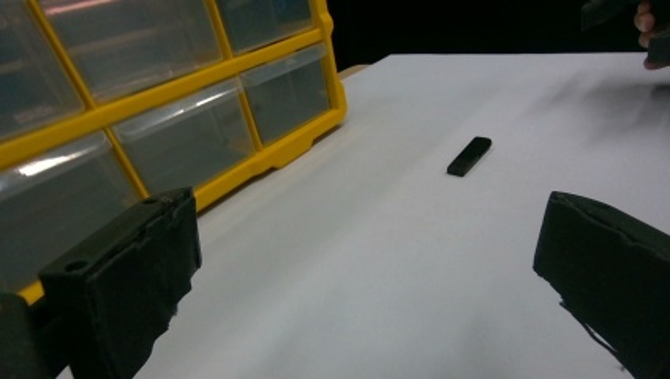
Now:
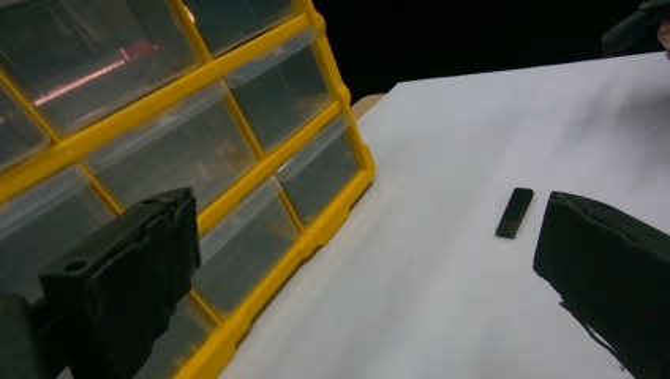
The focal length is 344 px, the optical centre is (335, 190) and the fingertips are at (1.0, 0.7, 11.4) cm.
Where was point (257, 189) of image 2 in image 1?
[217, 84]
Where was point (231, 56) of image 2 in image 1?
out of view
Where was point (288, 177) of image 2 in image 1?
[253, 83]
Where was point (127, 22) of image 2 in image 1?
out of view
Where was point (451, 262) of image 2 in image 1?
[398, 191]
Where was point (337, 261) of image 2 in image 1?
[288, 182]
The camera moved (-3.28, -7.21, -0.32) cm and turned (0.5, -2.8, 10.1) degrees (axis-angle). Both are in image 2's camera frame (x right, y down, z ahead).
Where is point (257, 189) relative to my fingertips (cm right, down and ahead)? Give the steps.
In image 1: (217, 84)
Lens distortion: small
Without the rotation = (217, 84) rotated by (-0.5, 2.8, -10.1) degrees = (220, 109)
Disparity in y = 109 - 189 = -80 px
Pixels from centre = 109 - 190 = -81 px
Depth = (focal length * move down - pixels from centre * move ahead) / disparity = (344 * (-7.21) - (-81) * (-0.32)) / (-80) = (-2480.24 - 25.92) / (-80) = -2506.16 / (-80) = 31.3 cm
Right of the camera = (x - centre x) * depth / focal length = (257 - 335) * 31.3 / 344 = -7.1 cm
Down from the camera = (y - centre y) * depth / focal length = (189 - 190) * 31.3 / 344 = -0.1 cm
Offset = (right, down, depth) - fingertips = (-7.1, -0.1, 31.3) - (1.0, 0.7, 11.4) = (-8.1, -0.8, 19.9) cm
Between the fingers? no
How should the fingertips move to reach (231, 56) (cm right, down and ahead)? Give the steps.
In image 1: out of view, so can't triangulate
Depth: about 28.3 cm
Right of the camera = (x - centre x) * depth / focal length = (231 - 335) * 28.3 / 344 = -8.6 cm
Down from the camera = (y - centre y) * depth / focal length = (56 - 190) * 28.3 / 344 = -11.0 cm
Offset = (right, down, depth) - fingertips = (-8.6, -11.0, 28.3) - (1.0, 0.7, 11.4) = (-9.6, -11.7, 16.9) cm
Between the fingers? no
